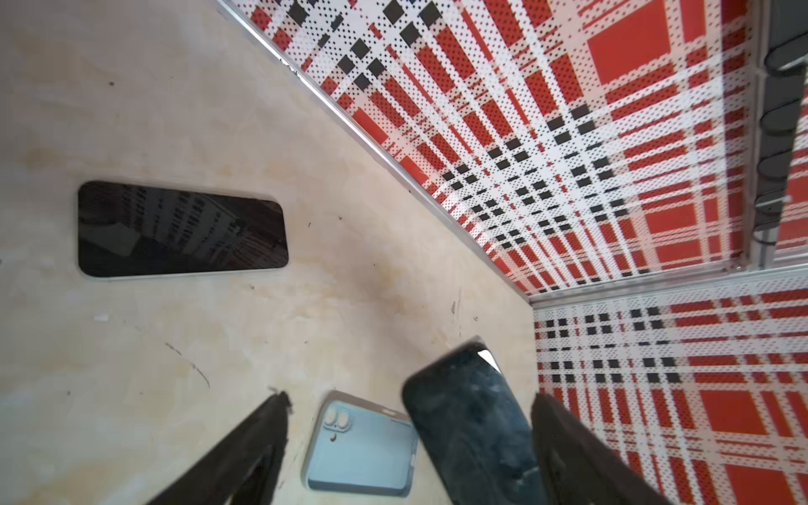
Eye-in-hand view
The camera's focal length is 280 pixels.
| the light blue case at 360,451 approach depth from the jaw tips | 0.129m |
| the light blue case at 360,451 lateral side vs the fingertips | left |
